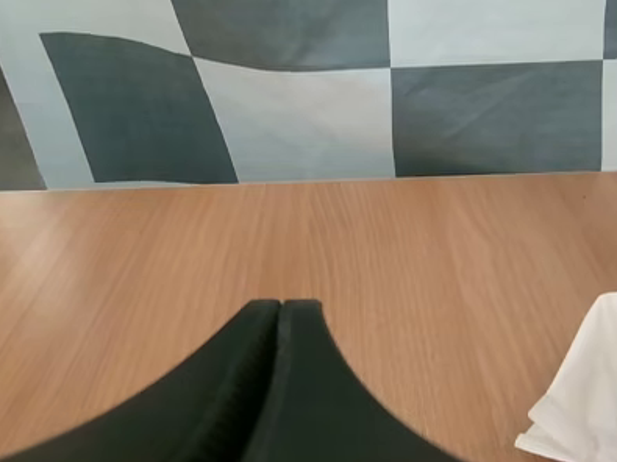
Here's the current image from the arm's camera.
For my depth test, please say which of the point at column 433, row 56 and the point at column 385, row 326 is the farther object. The point at column 433, row 56.
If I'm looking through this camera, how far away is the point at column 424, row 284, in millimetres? Roughly 350 mm.
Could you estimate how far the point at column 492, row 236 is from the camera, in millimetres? Roughly 382 mm.
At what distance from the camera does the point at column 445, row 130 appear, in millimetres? Roughly 444 mm.
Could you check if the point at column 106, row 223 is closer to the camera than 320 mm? No.
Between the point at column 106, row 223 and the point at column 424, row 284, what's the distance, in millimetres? Roughly 224 mm.
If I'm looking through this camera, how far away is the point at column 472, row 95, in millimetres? Roughly 435 mm.
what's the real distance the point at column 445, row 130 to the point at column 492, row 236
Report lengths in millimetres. Roughly 101 mm.
